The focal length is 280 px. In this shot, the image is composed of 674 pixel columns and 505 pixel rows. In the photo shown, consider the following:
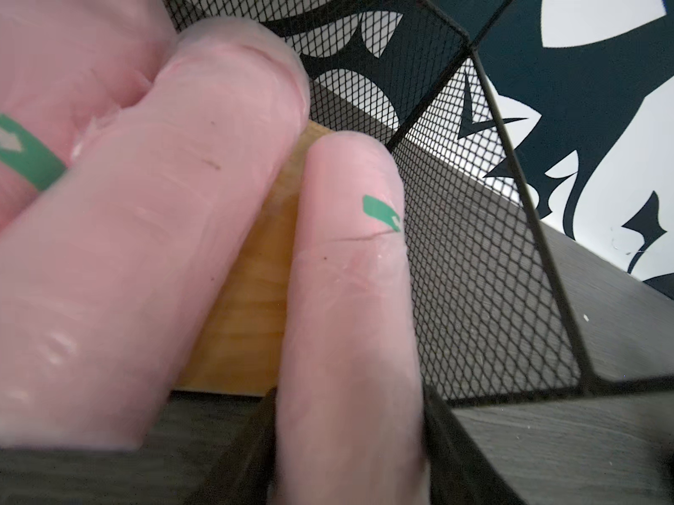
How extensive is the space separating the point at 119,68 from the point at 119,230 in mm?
66

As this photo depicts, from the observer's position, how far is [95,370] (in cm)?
5.7

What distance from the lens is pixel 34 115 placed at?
0.251 feet

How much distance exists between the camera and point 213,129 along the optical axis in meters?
0.087

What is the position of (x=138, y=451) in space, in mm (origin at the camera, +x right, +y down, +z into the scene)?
(-64, 60, 95)

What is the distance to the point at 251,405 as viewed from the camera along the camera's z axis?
11.5 centimetres

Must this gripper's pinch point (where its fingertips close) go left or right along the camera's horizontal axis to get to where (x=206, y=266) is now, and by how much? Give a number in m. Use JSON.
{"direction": "left", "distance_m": 0.039}

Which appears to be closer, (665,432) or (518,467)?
(518,467)

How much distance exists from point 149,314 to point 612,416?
331 mm

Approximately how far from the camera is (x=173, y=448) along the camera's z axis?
9.9 cm

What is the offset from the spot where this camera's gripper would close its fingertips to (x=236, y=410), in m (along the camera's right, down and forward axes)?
(-0.042, 0.009, 0.015)

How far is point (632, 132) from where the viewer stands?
27.5cm

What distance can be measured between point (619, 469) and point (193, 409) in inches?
11.43

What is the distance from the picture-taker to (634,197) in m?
0.337

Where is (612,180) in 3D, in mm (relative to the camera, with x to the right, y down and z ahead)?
(327, -80, 321)

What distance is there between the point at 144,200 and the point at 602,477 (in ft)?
0.990

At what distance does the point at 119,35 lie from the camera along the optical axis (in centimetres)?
9.7

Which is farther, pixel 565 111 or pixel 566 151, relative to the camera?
pixel 566 151

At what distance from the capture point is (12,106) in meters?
0.074

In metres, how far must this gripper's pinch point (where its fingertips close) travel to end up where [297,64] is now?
0.125

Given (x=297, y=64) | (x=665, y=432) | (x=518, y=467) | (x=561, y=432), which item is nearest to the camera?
(x=297, y=64)

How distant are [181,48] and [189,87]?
0.82 inches

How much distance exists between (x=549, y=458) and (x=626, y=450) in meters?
0.102

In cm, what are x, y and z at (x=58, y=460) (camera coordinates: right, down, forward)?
(-8.1, 5.7, 8.8)

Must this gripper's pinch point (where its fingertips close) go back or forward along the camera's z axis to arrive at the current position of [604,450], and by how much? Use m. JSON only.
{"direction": "forward", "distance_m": 0.107}

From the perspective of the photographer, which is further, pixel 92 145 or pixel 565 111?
pixel 565 111

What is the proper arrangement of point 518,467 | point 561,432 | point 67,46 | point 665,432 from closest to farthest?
1. point 67,46
2. point 518,467
3. point 561,432
4. point 665,432
